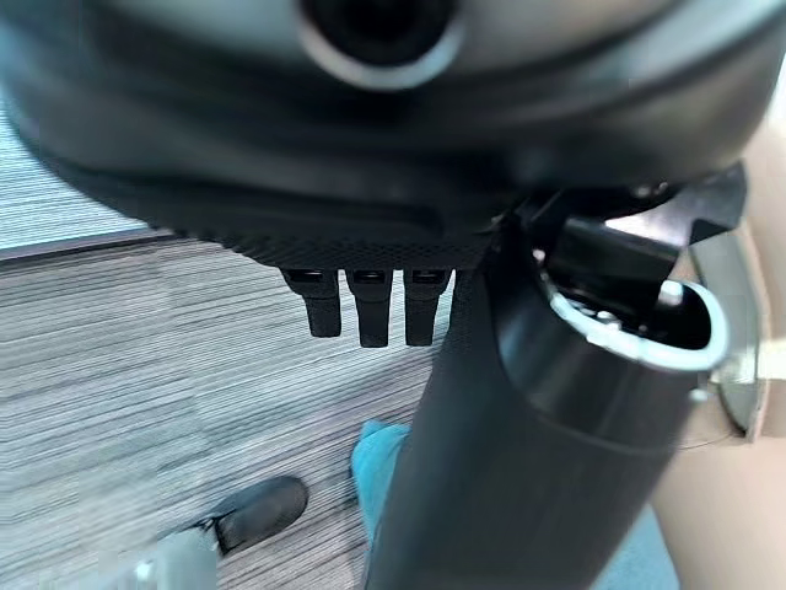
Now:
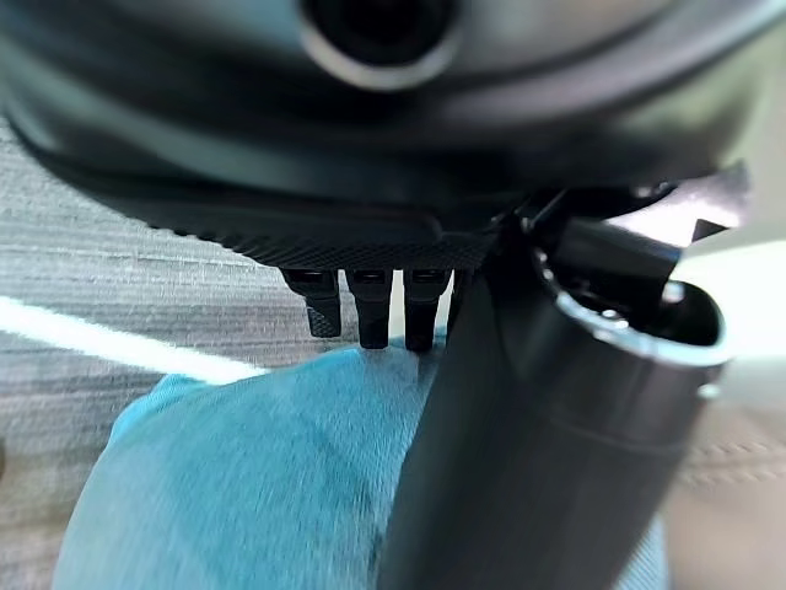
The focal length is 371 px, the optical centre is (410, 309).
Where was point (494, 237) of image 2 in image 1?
on the gripper
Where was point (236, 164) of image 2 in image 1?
on the gripper
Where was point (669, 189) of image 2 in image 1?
on the gripper
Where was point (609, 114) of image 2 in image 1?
on the gripper
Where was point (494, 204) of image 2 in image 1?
on the gripper
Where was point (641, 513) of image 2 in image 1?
on the gripper
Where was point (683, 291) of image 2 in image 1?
on the gripper
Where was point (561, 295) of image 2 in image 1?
on the gripper
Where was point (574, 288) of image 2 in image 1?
on the gripper
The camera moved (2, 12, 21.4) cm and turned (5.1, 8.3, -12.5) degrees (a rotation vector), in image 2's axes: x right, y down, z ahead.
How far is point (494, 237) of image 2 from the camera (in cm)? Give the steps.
Match in image 1: it moves with the camera, so can't triangulate
Depth ≈ 7.8 cm
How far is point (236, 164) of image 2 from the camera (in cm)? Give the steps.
Match in image 1: it moves with the camera, so can't triangulate
Depth ≈ 5.5 cm
